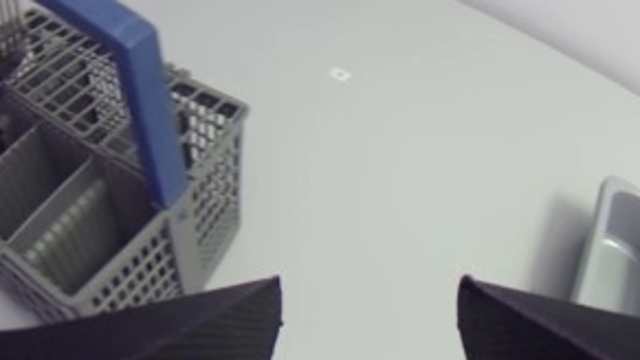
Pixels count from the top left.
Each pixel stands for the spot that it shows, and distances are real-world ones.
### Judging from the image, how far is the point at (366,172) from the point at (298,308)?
13.8 centimetres

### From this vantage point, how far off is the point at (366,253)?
36.8 centimetres

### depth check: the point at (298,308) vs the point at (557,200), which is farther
the point at (557,200)

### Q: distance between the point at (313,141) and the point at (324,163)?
2.6 centimetres

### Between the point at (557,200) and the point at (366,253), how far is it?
19.5 centimetres

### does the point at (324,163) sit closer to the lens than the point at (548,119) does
yes

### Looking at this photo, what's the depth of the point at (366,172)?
41.9 centimetres

